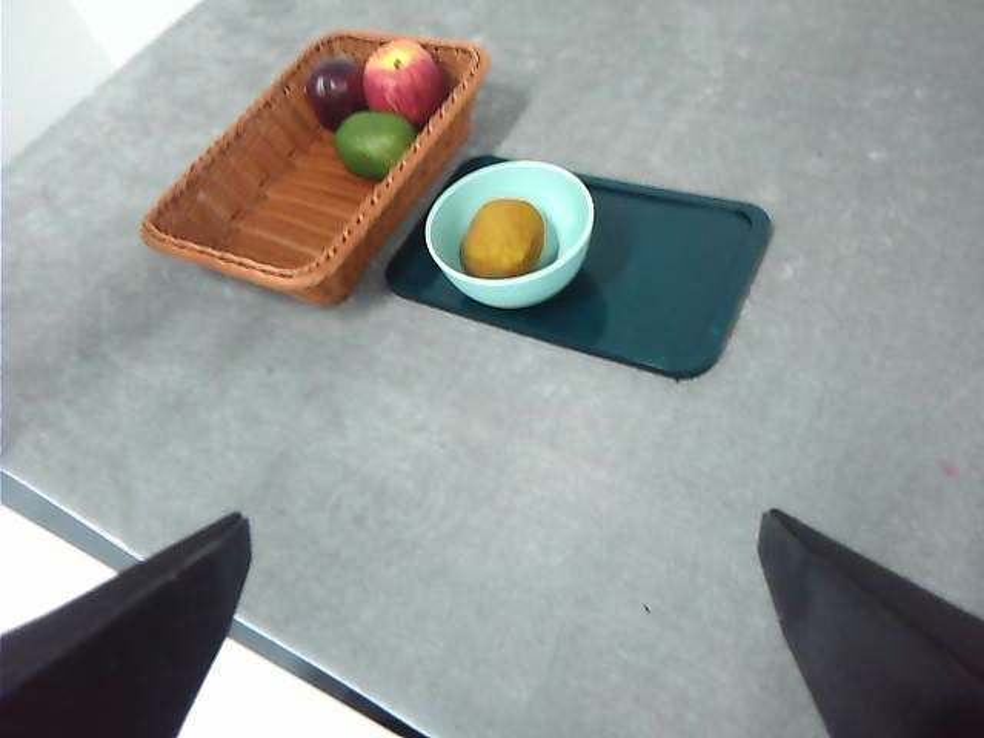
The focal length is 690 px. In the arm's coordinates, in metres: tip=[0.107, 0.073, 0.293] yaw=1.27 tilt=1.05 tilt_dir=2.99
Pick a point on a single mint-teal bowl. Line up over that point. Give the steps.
Single mint-teal bowl: at (568, 249)
Spot straight below the gripper: below the picture
Gap right in the picture ≈ -0.012 m
Gap up in the picture ≈ 0.326 m
Picture right, in the arm's axes = (cos(yaw), sin(yaw)) = (cos(1.27), sin(1.27)) = (0.296, 0.955)
Picture up, in the arm's axes = (-sin(yaw), cos(yaw)) = (-0.955, 0.296)
Move = gap right × picture right + gap up × picture up = -0.012 × (0.296, 0.955) + 0.326 × (-0.955, 0.296) = (-0.315, 0.085) m
New position = tip + move = (0.107, 0.073) + (-0.315, 0.085) = (-0.208, 0.158) m
Distance to move = √((-0.315)² + 0.085²) = 0.326 m
Lined up before the move (within 0.02 m)? 0.326 ≥ 0.02, so no
